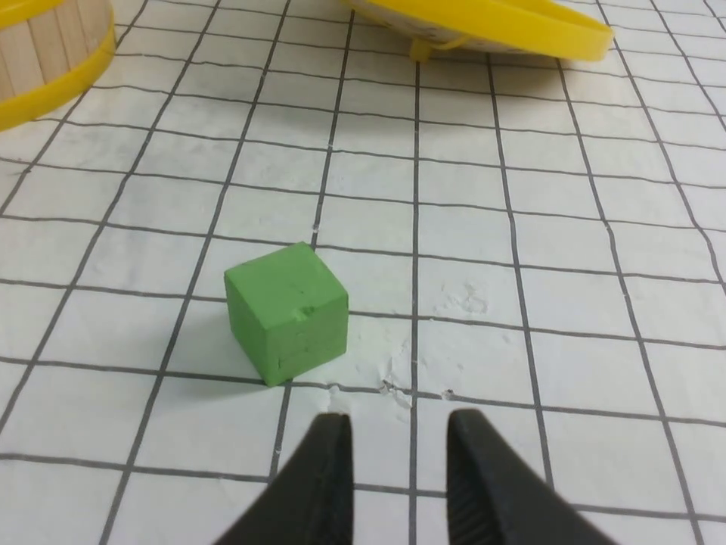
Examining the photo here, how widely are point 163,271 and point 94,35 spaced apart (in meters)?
0.183

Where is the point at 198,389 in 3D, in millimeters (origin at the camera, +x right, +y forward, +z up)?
(-61, 255, -43)

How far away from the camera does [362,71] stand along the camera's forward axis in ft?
1.451

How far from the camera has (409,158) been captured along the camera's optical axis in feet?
1.228

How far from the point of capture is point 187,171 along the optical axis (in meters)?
0.352

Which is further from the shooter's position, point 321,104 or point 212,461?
point 321,104

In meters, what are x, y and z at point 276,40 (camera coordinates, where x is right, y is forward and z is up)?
(-0.058, 0.464, 0.155)

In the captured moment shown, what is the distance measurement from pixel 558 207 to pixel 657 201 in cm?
5.5

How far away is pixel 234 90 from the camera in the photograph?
0.414m

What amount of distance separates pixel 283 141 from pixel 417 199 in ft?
0.280

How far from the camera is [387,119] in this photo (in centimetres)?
40.1

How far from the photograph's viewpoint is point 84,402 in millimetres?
248

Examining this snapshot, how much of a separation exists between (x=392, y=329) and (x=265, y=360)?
0.060 meters

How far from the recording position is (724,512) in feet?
0.757

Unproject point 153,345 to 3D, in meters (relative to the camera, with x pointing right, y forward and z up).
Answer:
(-0.082, 0.268, -0.029)

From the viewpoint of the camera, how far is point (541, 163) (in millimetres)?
378

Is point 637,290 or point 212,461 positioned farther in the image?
point 637,290

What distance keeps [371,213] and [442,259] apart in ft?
0.149

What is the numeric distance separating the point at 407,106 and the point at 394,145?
0.144 feet

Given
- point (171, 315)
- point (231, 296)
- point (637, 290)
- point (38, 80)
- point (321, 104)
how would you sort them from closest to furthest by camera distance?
point (231, 296), point (171, 315), point (637, 290), point (38, 80), point (321, 104)

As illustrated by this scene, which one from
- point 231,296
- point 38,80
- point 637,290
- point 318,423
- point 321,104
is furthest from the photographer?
point 321,104

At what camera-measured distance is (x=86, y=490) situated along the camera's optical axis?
0.733 ft

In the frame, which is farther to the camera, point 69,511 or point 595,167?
point 595,167
